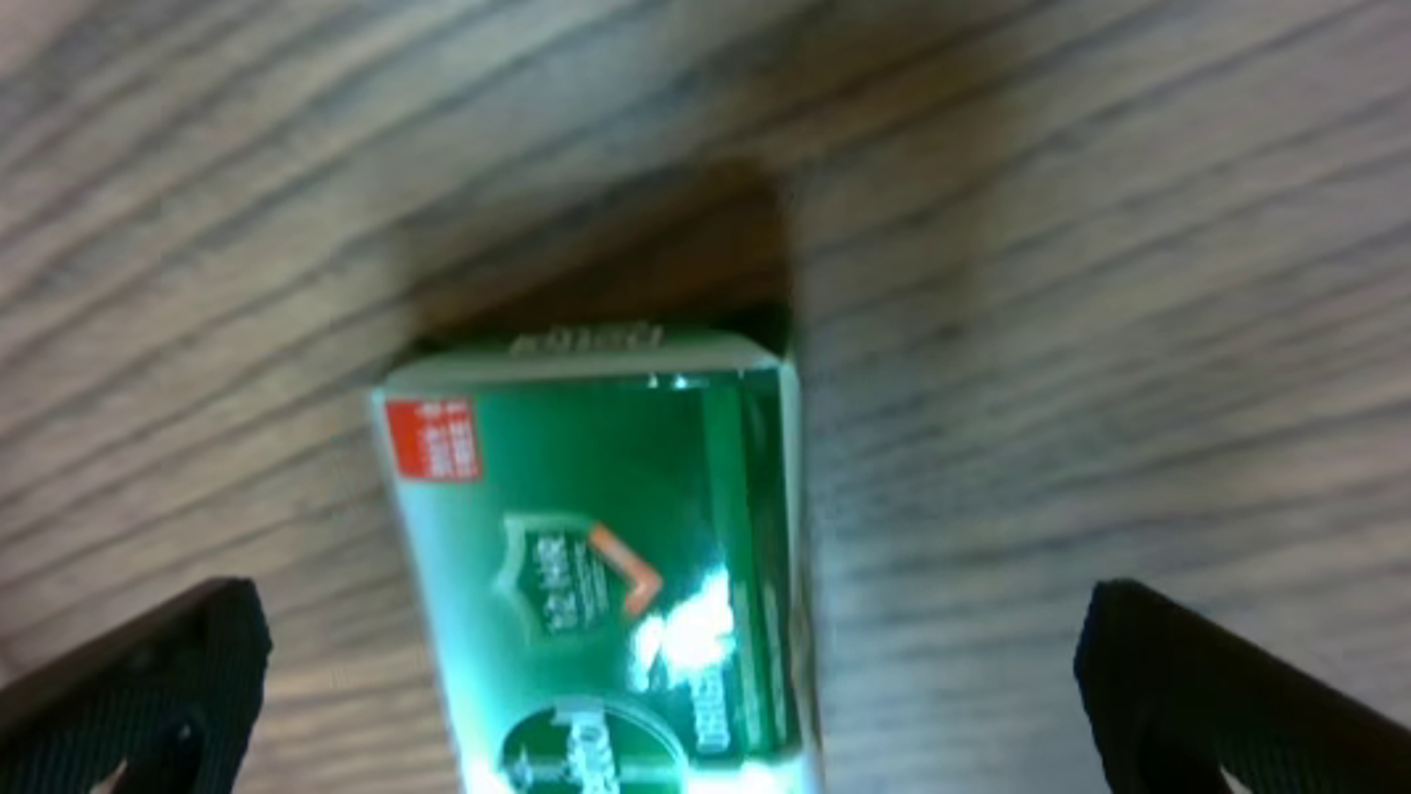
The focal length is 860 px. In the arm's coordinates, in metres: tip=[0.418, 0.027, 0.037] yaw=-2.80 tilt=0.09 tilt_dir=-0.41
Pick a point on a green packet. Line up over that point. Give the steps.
Green packet: pixel (594, 441)
Where the gripper would land: (667, 548)
Error right in the image ~ -0.009 m
Error up in the image ~ 0.014 m
Image right, in the arm's axes = (cos(yaw), sin(yaw)) = (cos(-2.80), sin(-2.80)) = (-0.942, -0.335)
Image up, in the arm's axes = (-sin(yaw), cos(yaw)) = (0.335, -0.942)
Move = error right * image right + error up * image up = -0.009 * (-0.942, -0.335) + 0.014 * (0.335, -0.942) = (0.013, -0.010) m
New position = tip + move = (0.418, 0.027) + (0.013, -0.010) = (0.431, 0.017) m
Length of the move = sqrt(0.013**2 + (-0.010)**2) = 0.016 m
Lined up before the move (within 0.02 m)? 0.016 < 0.02, so yes
